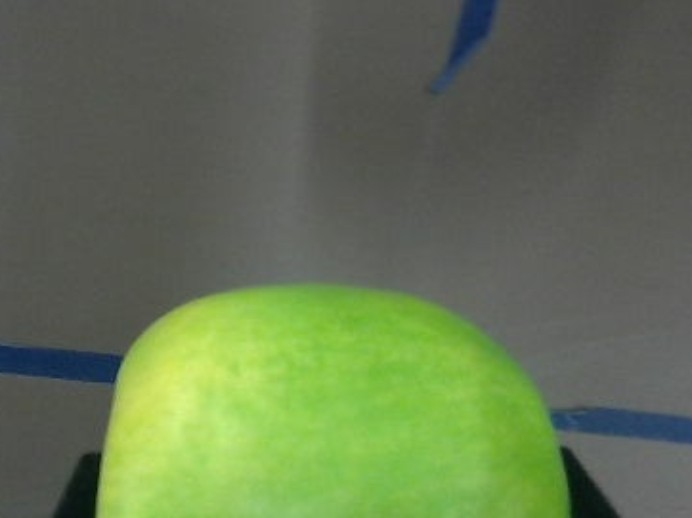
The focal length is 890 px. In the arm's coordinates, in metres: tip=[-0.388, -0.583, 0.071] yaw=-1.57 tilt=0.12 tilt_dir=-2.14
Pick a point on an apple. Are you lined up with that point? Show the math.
Apple: pixel (329, 453)
Where the gripper would land: (320, 487)
Error right in the image ≈ -0.002 m
Error up in the image ≈ 0.015 m
Image right, in the arm's axes = (cos(yaw), sin(yaw)) = (cos(-1.57), sin(-1.57)) = (0.001, -1.000)
Image up, in the arm's axes = (-sin(yaw), cos(yaw)) = (1.000, 0.001)
Move = error right × image right + error up × image up = -0.002 × (0.001, -1.000) + 0.015 × (1.000, 0.001) = (0.015, 0.002) m
Target = tip + move = (-0.388, -0.583) + (0.015, 0.002) = (-0.373, -0.581) m
Length of the move = √(0.015² + 0.002²) = 0.015 m
Lined up (within 0.02 m)? 0.015 < 0.02, so yes
